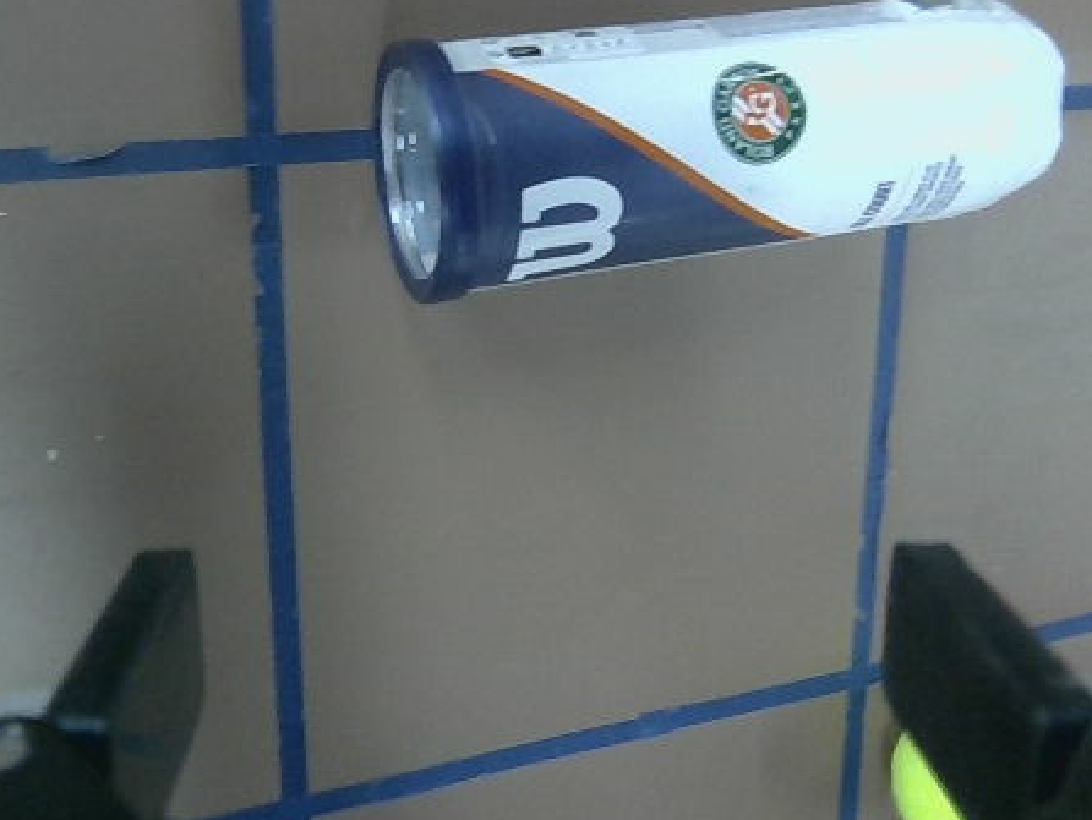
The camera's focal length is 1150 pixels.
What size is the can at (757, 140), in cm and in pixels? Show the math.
True size ≈ 21.7 cm
Endpoints: (377, 174), (1059, 113)
Size in pixels = √((1059 − 377)² + (174 − 113)²) = 685 px
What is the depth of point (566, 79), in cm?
31.5
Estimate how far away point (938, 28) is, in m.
0.355
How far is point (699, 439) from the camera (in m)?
0.434
